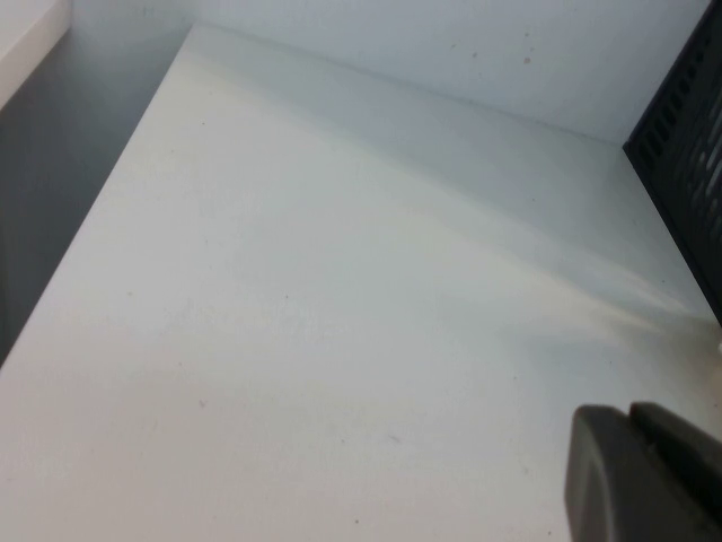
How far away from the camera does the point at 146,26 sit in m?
0.547

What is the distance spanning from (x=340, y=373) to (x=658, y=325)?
0.226 metres

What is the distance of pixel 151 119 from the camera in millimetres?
428

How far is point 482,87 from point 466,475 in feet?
1.280

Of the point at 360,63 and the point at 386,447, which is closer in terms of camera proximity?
the point at 386,447

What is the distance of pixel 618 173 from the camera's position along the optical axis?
58.4 centimetres

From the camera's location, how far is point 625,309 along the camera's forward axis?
432 mm

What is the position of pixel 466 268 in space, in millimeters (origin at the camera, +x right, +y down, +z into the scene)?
(67, -7, 414)

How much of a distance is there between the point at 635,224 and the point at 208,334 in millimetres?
359

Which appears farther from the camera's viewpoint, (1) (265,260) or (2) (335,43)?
(2) (335,43)

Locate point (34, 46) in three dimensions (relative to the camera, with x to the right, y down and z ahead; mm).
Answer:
(-223, -162, 476)

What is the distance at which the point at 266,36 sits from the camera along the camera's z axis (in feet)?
1.826

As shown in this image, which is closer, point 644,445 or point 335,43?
point 644,445

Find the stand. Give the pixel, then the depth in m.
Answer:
[688,147], 0.529 m

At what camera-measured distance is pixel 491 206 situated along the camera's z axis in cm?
47.8

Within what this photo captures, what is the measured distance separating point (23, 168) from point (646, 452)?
2.147 ft

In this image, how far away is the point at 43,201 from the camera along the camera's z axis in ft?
2.162

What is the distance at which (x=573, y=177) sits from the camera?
550 mm
